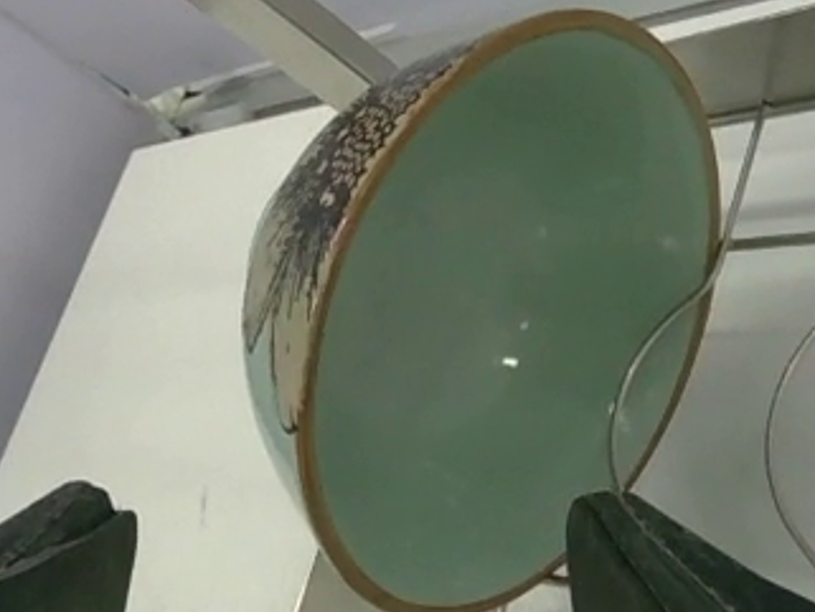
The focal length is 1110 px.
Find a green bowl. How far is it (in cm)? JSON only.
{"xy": [491, 214], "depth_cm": 23.8}
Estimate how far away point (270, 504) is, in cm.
40.3
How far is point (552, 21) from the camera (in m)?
0.193
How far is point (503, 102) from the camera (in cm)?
21.5
